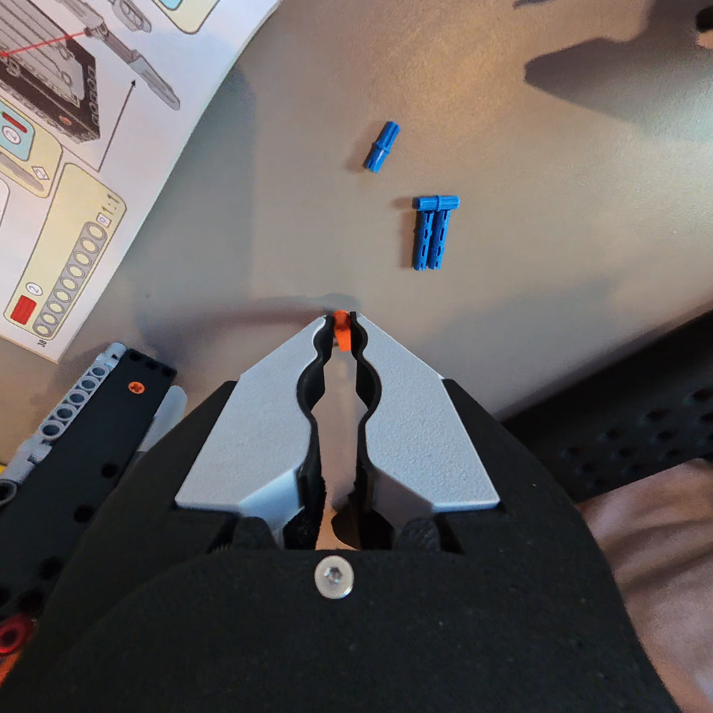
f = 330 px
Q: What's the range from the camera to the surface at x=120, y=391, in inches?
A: It's roughly 5.6 inches from the lens.
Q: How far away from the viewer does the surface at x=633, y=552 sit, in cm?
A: 24.6 centimetres, roughly.
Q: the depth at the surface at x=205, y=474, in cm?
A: The surface at x=205, y=474 sits about 6.9 centimetres away.
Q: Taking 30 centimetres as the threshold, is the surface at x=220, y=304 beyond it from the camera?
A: No.
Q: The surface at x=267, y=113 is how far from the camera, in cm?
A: Roughly 10.7 centimetres.
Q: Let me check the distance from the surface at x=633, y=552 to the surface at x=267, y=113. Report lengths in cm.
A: They're about 34.4 centimetres apart.
